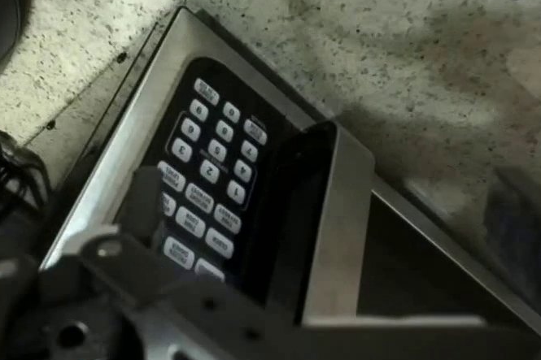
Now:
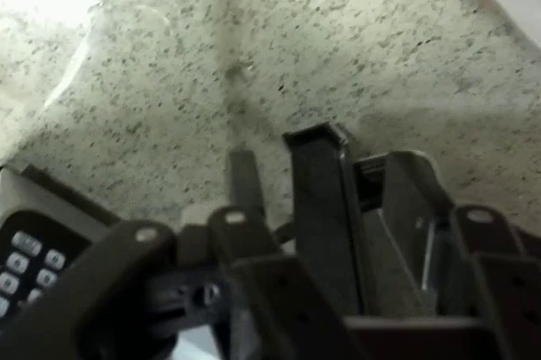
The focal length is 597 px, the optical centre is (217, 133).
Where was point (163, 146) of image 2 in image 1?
[352, 7]
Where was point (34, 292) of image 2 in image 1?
[214, 143]
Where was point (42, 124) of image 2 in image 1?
out of view
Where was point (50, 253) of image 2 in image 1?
[227, 106]
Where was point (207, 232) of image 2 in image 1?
on the gripper
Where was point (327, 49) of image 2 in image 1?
out of view
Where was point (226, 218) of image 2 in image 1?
on the gripper
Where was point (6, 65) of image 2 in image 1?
out of view
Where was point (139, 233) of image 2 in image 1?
on the gripper
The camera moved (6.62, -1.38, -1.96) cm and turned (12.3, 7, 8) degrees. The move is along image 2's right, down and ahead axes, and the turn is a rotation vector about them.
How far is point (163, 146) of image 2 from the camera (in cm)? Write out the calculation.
In image 1: (352, 7)
Lens distortion: small
Corrected for the turn = (352, 7) rotated by (-12.3, -7, -8) degrees = (266, 126)
Shift in x = 266 - 163 = 103 px
Pixels from centre = 266 - 217 = 49 px
Depth = (focal length × move right - pixels from centre × move ahead) / shift = (597 × 6.62 - 49 × (-1.96)) / 103 = (3952.14 - (-96.04)) / 103 = 4048.18 / 103 = 39.3 cm
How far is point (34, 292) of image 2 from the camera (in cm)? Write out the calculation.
In image 1: (214, 143)
Lens distortion: small
Corrected for the turn = (214, 143) rotated by (-12.3, -7, -8) degrees = (150, 280)
Shift in x = 150 - 34 = 116 px
Pixels from centre = 150 - 217 = -67 px
Depth = (focal length × move right - pixels from centre × move ahead) / shift = (597 × 6.62 - (-67) × (-1.96)) / 116 = (3952.14 - 131.32) / 116 = 3820.82 / 116 = 32.9 cm
